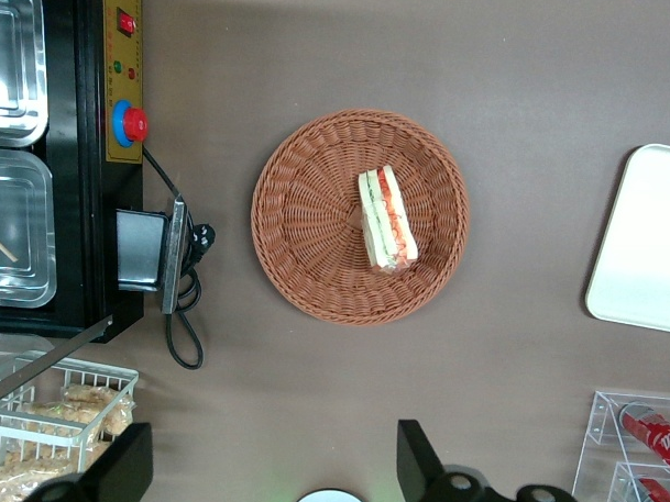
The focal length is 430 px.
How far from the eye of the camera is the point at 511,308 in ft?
2.143

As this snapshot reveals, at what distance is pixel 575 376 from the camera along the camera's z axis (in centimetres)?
67.1

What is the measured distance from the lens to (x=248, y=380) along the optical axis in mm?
674

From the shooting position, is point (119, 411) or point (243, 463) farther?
point (243, 463)

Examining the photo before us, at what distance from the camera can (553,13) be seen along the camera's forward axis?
584 millimetres

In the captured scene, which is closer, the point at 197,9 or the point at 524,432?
the point at 197,9

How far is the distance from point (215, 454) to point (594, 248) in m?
0.682

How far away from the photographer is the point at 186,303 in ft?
2.128

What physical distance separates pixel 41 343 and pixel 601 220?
79.5cm

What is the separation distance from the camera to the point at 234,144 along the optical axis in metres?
0.612

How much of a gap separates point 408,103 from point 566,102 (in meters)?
0.222

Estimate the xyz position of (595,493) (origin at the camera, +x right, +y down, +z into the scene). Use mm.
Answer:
(437, 407, 703)

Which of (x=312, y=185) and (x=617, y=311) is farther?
(x=617, y=311)

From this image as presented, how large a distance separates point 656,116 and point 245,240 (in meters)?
0.613

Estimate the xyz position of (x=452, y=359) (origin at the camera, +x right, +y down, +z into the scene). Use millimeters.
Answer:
(185, 172, 668)

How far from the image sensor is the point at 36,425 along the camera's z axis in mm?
540

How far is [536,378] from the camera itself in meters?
0.672

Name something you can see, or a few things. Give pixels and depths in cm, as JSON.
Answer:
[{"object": "tray", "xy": [640, 254], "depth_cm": 63.3}, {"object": "sandwich", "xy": [387, 219], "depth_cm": 53.8}]
